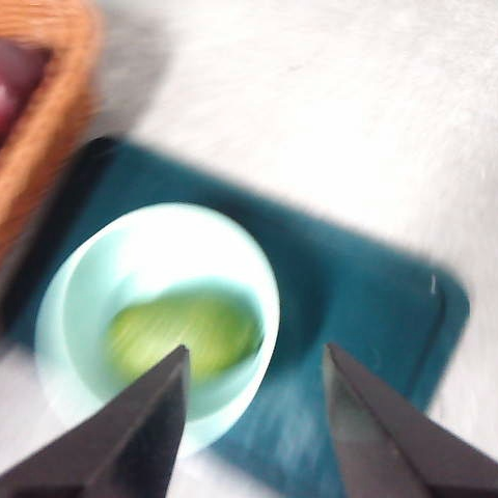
**Question:** Suppose a half-photo thumbnail must exclude the part of the dark tray at (353, 293). Which half, left or right, should it show?
a) right
b) left
**Answer:** b) left

**Question:** Does the part of the dark tray at (353, 293) fall inside the left half of the frame?
a) yes
b) no
**Answer:** b) no

